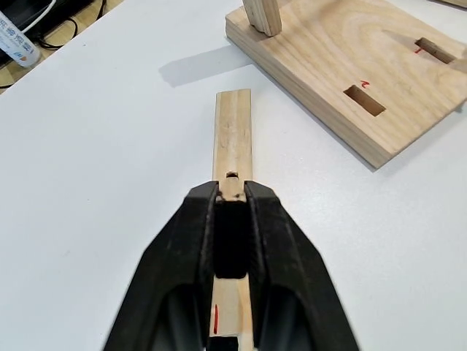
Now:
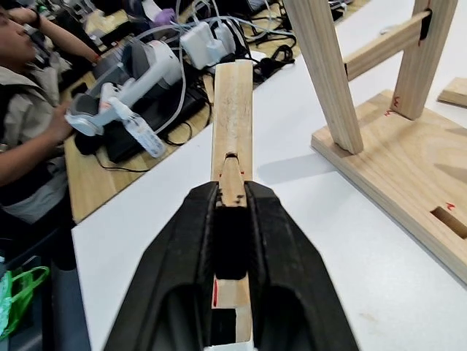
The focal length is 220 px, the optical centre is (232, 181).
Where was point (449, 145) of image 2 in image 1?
[370, 21]
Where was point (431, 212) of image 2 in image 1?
[345, 92]
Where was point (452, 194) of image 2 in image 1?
[368, 71]
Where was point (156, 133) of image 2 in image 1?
[24, 32]
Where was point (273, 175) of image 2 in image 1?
[179, 73]
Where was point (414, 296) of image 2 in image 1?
[321, 186]
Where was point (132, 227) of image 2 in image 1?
out of view
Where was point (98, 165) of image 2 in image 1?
out of view
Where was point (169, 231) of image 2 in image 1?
on the gripper
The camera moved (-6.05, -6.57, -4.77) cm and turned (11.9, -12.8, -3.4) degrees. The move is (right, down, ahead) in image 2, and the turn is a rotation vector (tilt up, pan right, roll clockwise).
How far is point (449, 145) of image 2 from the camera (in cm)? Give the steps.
Same point in image 1: (370, 21)
Lens distortion: small
With the camera's turn undone = (370, 21) rotated by (-11.9, 12.8, 3.4) degrees = (435, 71)
Disparity in y = 71 - 145 = -74 px
Pixels from centre = 71 - 181 = -110 px
Depth = (focal length * move down - pixels from centre * move ahead) / disparity = (220 * (-6.57) - (-110) * (-4.77)) / (-74) = (-1445.4 - 524.7) / (-74) = -1970.1 / (-74) = 26.6 cm
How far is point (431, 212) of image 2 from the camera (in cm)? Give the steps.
Same point in image 1: (345, 92)
Lens distortion: small
With the camera's turn undone = (345, 92) rotated by (-11.9, 12.8, 3.4) degrees = (411, 141)
Disparity in y = 141 - 212 = -71 px
Pixels from centre = 141 - 181 = -40 px
Depth = (focal length * move down - pixels from centre * move ahead) / disparity = (220 * (-6.57) - (-40) * (-4.77)) / (-71) = (-1445.4 - 190.8) / (-71) = -1636.2 / (-71) = 23.0 cm
